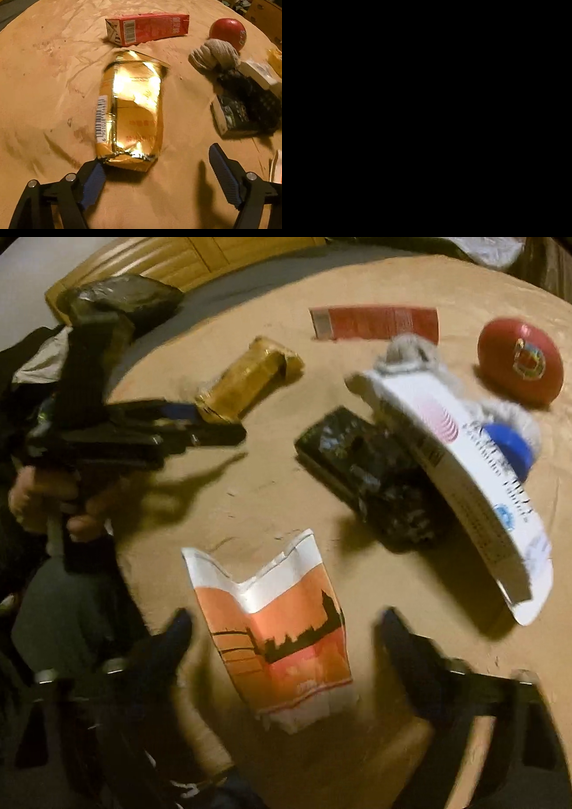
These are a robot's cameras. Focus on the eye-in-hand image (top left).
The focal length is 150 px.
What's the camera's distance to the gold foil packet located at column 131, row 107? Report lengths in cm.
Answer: 10.8
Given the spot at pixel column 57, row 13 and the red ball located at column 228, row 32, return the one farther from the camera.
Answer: spot at pixel column 57, row 13
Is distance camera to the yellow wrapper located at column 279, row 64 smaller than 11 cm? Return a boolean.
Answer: false
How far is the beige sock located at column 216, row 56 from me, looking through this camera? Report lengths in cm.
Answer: 16.1
